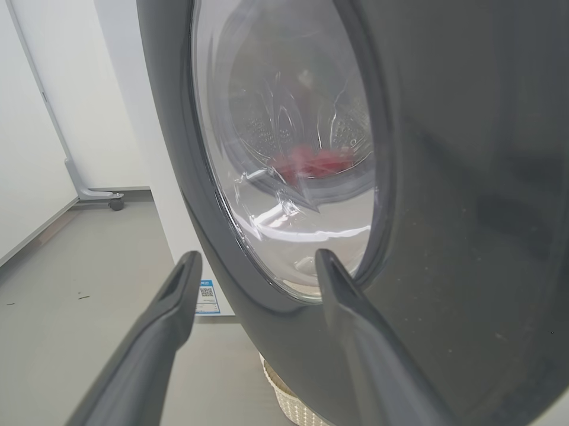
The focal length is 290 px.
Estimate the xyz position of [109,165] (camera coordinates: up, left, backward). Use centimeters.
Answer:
(19.1, 70.5, -111.1)

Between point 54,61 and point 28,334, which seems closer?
point 28,334

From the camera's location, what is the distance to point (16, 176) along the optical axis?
33.79 inches

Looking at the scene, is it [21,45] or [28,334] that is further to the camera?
[21,45]

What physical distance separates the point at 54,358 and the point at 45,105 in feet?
2.937

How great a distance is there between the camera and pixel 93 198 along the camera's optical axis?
1.203 metres

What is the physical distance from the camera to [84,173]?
1.123 metres

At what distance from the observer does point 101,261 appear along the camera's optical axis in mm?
854

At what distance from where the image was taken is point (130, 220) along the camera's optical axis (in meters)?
1.059

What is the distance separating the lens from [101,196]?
1.203 m

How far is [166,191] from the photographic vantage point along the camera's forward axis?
47.2 centimetres

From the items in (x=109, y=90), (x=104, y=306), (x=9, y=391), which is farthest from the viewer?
(x=109, y=90)

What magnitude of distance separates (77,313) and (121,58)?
2.066 ft

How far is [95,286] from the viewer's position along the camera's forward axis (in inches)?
29.92

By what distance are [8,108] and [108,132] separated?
0.308 metres

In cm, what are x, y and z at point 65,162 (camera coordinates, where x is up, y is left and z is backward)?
(20.5, 88.8, -109.3)

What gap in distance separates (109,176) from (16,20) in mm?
597

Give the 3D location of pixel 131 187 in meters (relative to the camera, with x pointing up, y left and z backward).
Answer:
(0.105, 0.652, -1.190)

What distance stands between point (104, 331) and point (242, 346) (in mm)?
325

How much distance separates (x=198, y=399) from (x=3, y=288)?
0.727 m

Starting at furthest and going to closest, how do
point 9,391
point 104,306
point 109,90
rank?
point 109,90 → point 104,306 → point 9,391

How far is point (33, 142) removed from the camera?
926 millimetres
